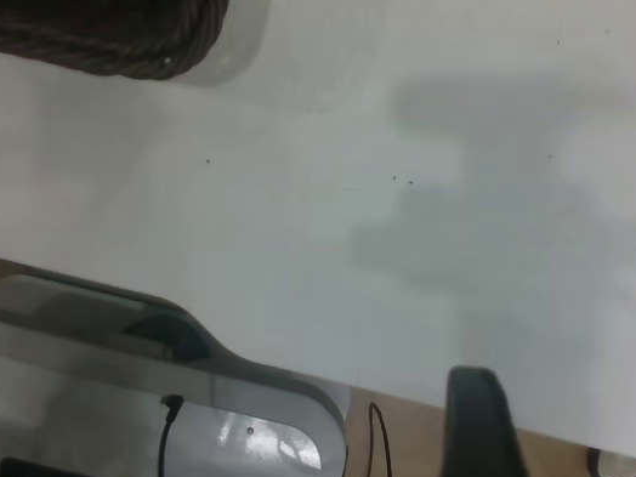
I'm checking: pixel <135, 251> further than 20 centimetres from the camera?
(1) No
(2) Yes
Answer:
(2)
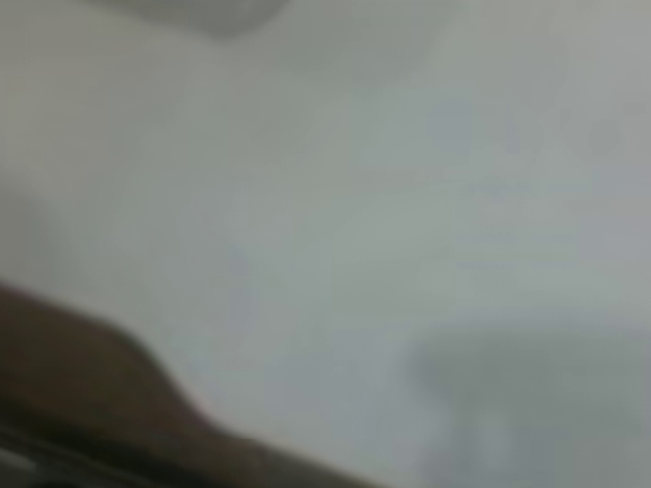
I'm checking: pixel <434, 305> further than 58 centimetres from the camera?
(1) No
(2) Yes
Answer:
(1)
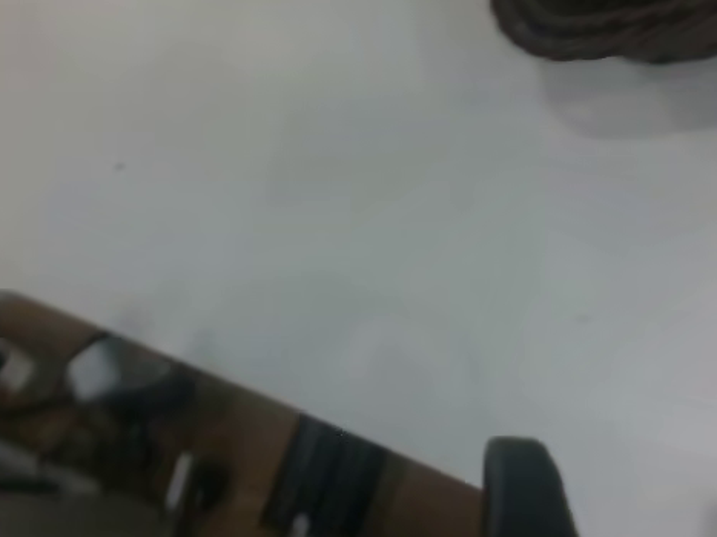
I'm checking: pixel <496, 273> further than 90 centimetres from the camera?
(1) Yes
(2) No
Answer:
(2)
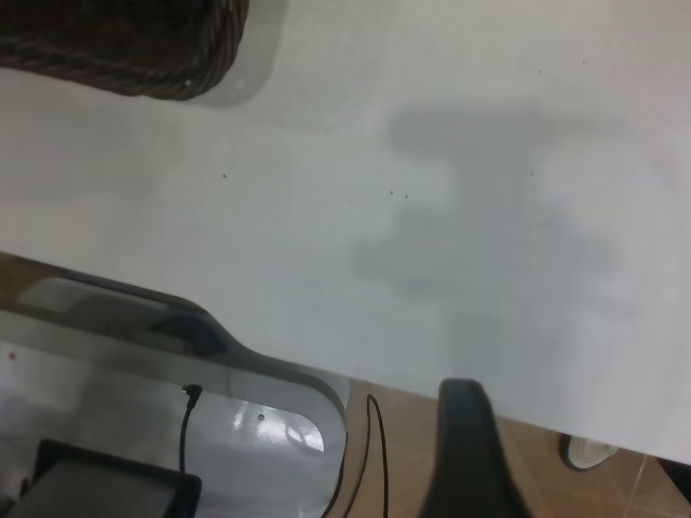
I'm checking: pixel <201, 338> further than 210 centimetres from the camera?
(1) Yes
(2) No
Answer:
(2)
